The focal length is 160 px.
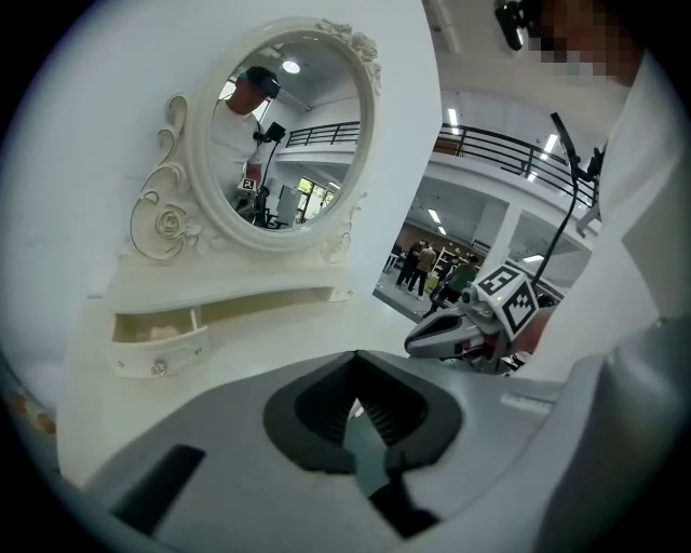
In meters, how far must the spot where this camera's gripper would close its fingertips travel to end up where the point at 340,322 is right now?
0.423

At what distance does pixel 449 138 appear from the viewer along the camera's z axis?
2.346 meters

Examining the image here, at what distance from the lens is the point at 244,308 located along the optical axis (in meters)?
0.387

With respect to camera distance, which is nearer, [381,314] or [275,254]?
[275,254]

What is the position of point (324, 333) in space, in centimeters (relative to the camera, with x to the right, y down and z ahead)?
(-6.9, 16.3, 44.3)

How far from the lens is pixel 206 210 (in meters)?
0.263

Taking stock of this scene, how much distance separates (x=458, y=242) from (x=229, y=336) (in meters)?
5.693

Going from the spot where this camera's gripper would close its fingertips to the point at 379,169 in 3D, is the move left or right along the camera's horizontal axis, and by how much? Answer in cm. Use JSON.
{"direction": "right", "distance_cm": 12.3}

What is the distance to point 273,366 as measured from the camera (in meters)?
0.283

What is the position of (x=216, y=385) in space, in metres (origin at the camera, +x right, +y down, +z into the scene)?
(-0.218, 0.181, 0.194)

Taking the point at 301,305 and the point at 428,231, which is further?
the point at 428,231

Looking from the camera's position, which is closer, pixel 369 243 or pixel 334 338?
pixel 334 338

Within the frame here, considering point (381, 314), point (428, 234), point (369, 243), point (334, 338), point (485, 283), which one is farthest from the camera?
point (428, 234)

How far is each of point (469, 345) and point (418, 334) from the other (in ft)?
0.244

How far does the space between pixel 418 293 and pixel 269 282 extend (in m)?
4.733

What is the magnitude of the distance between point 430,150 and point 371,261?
931 millimetres

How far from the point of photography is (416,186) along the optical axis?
3.360ft

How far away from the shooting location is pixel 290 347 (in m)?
0.348

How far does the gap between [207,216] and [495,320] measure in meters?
0.532

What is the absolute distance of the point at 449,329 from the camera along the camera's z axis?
0.201m

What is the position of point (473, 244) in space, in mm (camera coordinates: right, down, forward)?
(3736, -931, 4173)

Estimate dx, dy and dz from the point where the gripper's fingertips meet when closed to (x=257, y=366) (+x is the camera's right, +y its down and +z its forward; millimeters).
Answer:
(-184, 122, 156)

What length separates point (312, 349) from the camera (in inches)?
14.61

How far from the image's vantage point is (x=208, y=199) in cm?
25.4

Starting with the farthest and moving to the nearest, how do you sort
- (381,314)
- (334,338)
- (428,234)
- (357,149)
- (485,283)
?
(428,234), (381,314), (357,149), (334,338), (485,283)

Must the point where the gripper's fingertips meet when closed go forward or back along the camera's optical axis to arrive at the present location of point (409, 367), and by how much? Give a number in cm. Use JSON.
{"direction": "back", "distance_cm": 3.2}

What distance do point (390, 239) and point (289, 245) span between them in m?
0.792
